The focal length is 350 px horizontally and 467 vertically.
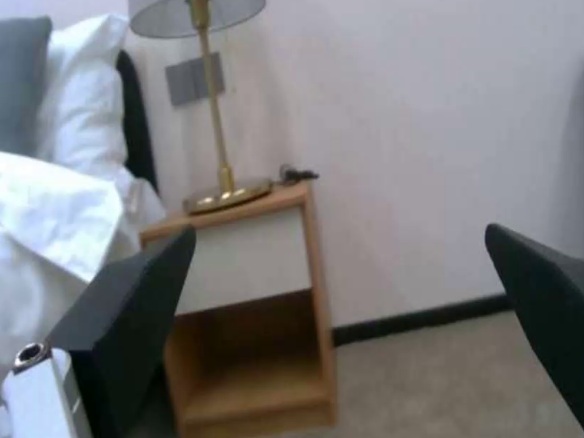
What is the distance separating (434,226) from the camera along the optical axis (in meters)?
1.074

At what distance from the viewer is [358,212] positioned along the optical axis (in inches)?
43.03

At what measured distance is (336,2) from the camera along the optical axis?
1018 millimetres

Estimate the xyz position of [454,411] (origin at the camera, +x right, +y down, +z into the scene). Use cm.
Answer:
(37.6, 33.4, 78.9)

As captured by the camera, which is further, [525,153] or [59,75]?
[525,153]

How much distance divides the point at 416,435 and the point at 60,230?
748 mm

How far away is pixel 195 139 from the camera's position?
1111 mm

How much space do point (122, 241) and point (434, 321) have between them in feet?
3.030

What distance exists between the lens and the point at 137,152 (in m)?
1.081

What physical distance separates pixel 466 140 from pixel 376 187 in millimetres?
286

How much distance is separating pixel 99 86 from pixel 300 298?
0.721 m

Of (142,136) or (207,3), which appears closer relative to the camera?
(207,3)

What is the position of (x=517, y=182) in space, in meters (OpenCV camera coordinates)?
(0.682, -0.084, 1.031)

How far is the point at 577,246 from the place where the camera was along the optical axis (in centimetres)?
103.8

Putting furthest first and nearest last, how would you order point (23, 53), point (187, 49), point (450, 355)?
point (187, 49) > point (450, 355) > point (23, 53)

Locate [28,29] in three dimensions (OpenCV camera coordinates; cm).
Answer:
(-61.2, -33.1, 85.5)

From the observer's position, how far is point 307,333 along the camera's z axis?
1.110 m

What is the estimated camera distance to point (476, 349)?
95.8 centimetres

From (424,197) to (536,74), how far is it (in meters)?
0.407

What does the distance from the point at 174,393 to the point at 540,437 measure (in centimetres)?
80.9

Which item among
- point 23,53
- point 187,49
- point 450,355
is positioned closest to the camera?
point 23,53

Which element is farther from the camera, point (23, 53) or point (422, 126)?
point (422, 126)

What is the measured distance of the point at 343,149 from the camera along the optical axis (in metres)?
1.073
